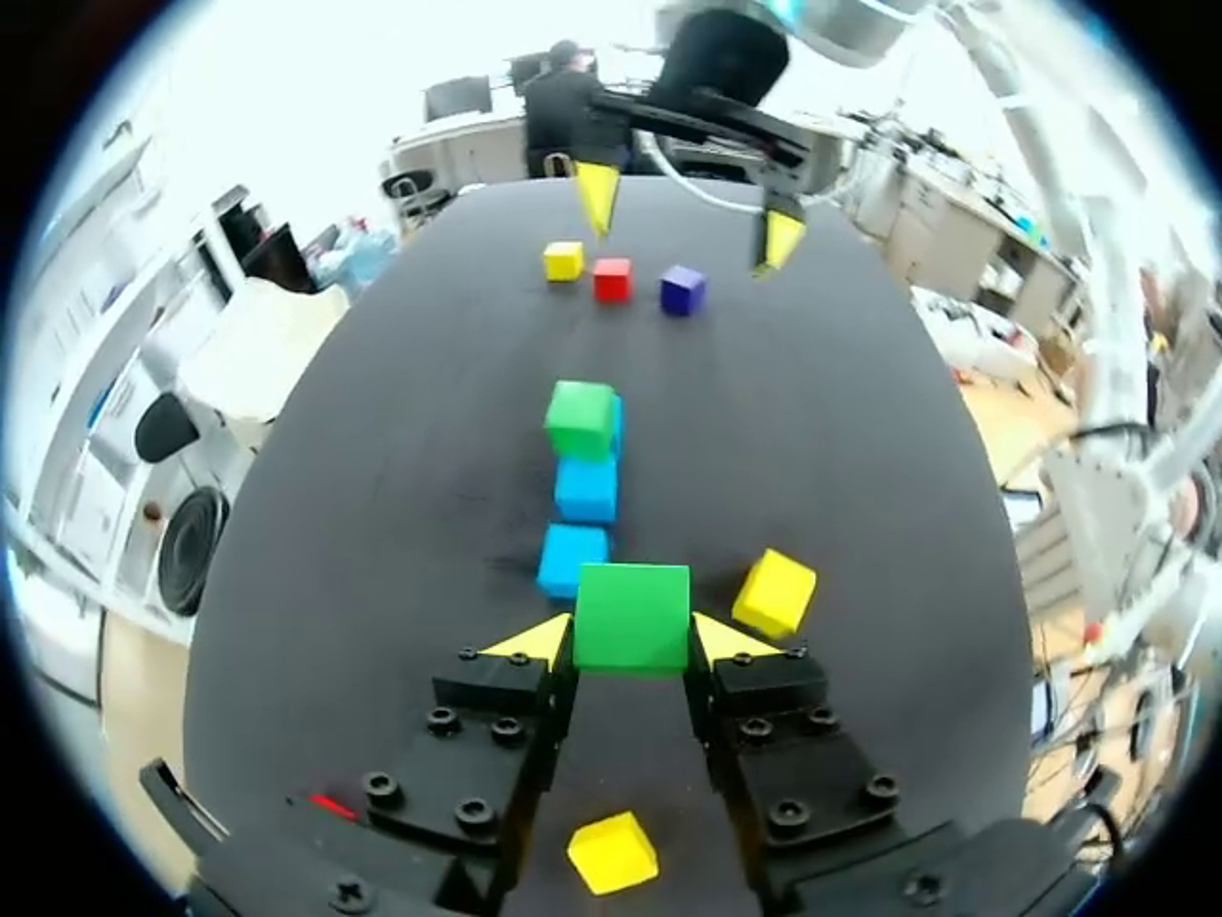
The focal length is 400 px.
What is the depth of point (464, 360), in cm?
31.2
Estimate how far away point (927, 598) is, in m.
0.198
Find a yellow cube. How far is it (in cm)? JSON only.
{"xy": [778, 587], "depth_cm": 18.0}
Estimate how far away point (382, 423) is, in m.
0.276
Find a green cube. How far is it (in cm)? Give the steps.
Position in the image: (634, 606)
Endpoints: (575, 618), (690, 618)
Apparent size = 690 - 575 = 115 px
True size: about 3.1 cm
Depth = focal length * true size / apparent size = 400 * 3.1 / 115 = 10.8 cm
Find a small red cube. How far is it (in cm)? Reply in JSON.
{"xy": [613, 272], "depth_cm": 32.7}
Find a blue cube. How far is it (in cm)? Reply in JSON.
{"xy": [569, 545], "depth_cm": 19.4}
